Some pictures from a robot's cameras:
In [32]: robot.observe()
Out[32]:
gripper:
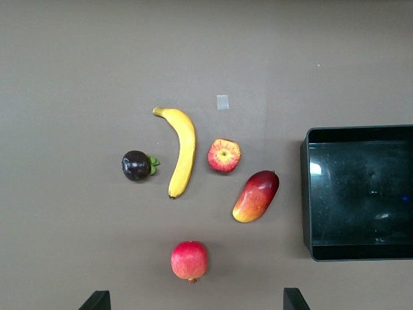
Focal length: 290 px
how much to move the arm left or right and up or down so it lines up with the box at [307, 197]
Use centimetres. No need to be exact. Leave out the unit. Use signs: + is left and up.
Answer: -18, +0
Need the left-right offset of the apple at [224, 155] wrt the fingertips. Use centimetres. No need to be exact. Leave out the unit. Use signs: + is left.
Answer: -2
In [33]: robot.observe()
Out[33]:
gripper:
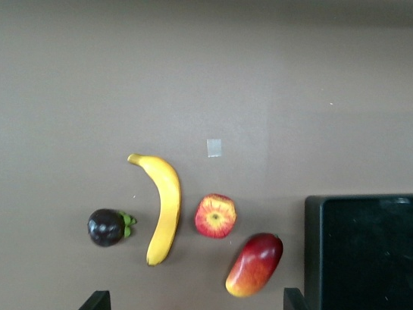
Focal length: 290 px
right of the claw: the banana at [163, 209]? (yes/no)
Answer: no
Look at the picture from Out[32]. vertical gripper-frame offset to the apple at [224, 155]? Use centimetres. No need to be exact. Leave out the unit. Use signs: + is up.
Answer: +8
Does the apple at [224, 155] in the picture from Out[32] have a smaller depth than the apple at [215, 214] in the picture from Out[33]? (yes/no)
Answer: no
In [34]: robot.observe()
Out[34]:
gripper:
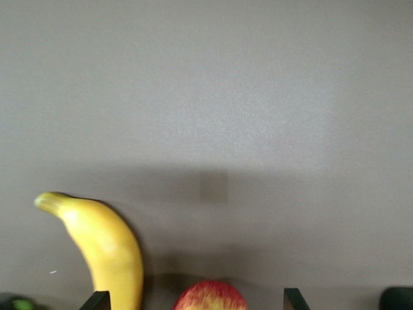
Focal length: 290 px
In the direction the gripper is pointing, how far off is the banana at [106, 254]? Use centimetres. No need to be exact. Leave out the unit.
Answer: 6
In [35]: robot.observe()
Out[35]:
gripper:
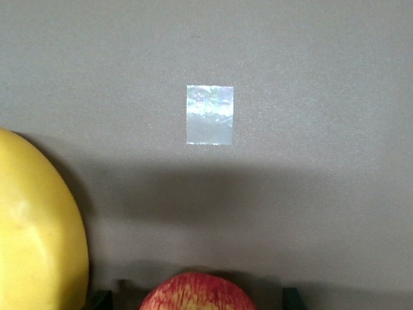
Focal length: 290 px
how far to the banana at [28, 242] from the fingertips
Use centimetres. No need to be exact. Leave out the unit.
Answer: 9
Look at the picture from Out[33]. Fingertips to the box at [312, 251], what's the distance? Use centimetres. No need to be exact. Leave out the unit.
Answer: 35
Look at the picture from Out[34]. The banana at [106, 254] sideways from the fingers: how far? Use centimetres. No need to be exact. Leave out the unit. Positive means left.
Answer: +8
